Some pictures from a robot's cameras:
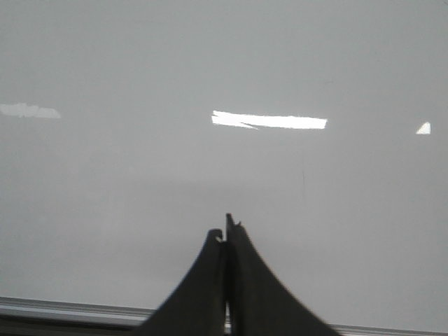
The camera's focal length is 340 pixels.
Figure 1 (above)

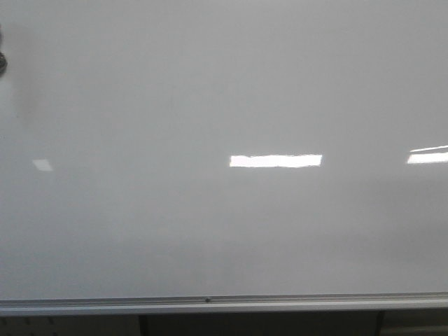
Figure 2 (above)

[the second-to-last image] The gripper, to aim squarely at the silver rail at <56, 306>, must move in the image down.
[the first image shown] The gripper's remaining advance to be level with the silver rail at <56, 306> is 7.8 in.
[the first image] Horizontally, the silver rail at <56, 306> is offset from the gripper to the left.
